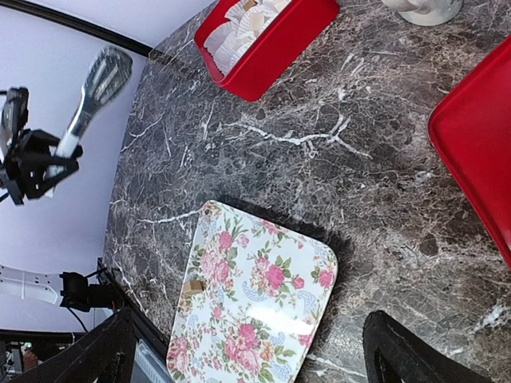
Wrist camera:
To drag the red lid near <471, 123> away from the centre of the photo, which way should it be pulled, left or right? right
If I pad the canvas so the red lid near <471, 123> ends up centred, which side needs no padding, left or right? left
